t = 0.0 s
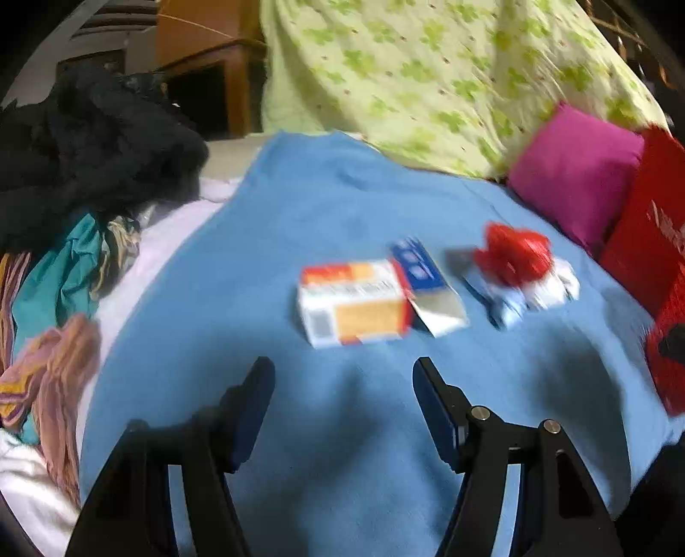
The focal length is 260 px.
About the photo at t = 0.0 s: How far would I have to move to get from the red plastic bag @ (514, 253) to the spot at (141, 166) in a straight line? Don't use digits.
Twenty-one inches.

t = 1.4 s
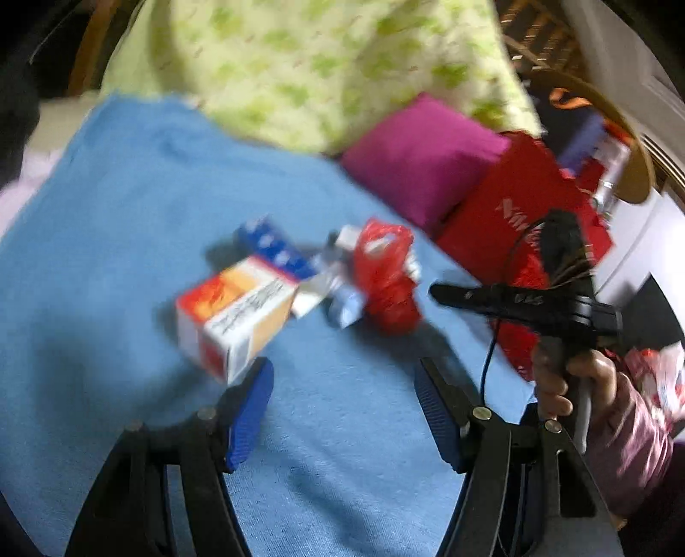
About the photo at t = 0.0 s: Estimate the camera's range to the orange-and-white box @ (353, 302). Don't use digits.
Seven inches.

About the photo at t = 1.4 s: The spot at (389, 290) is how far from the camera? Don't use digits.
Ten inches.

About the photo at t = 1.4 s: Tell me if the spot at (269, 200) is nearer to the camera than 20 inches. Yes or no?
Yes.

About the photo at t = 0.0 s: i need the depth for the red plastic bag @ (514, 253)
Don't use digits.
Eight inches.

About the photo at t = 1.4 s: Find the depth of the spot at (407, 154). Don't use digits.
Twenty-one inches.

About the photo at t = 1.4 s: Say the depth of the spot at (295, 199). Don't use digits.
Sixteen inches.

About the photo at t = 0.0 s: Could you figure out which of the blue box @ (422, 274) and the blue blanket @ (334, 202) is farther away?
The blue blanket.

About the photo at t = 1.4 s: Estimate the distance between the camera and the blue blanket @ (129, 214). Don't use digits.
Nine inches.

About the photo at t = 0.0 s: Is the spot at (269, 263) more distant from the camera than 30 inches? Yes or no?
No.

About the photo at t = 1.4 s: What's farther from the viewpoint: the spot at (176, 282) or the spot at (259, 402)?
The spot at (176, 282).

